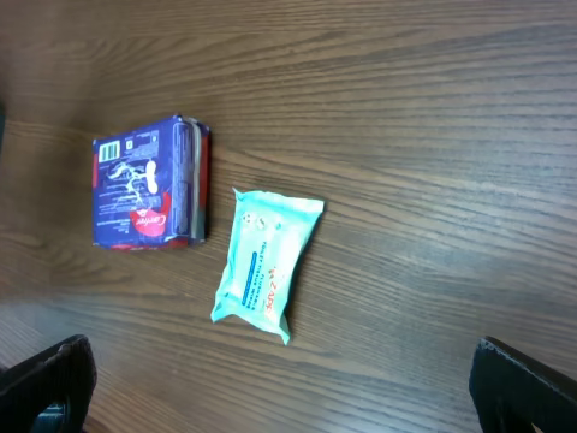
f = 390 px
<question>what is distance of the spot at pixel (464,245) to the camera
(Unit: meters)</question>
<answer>Looks like 0.299 m.</answer>
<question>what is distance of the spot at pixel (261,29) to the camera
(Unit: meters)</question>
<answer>Looks like 0.396 m.</answer>
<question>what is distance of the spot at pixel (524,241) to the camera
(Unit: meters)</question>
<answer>Looks like 0.281 m.</answer>
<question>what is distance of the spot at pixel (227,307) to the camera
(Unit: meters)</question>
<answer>Looks like 0.361 m.</answer>
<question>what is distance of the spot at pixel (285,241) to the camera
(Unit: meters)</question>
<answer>Looks like 0.338 m.</answer>
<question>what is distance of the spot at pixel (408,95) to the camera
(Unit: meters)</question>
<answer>Looks like 0.325 m.</answer>
